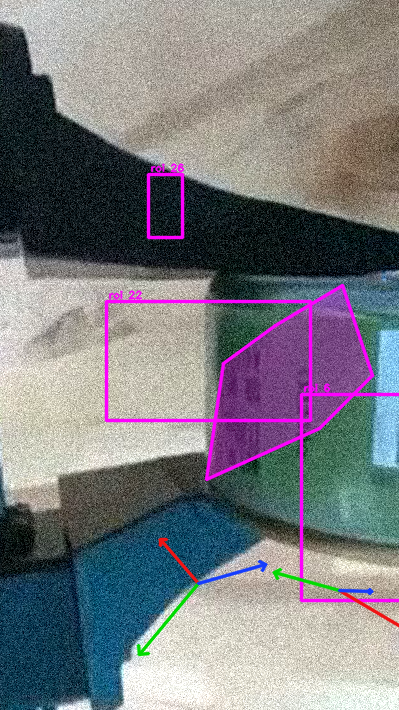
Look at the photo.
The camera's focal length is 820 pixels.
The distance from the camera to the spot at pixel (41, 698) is 11.6 centimetres.
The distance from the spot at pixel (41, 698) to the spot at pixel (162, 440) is 15.7 centimetres.
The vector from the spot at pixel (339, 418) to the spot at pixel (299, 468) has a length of 0.9 centimetres.
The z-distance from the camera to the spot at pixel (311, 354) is 9.5 centimetres.
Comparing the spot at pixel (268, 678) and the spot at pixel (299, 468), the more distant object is the spot at pixel (268, 678).
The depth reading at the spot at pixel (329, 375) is 9.4 centimetres.
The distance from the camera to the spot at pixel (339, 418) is 9.4 centimetres.
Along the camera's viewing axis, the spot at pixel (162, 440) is 27.1 centimetres out.
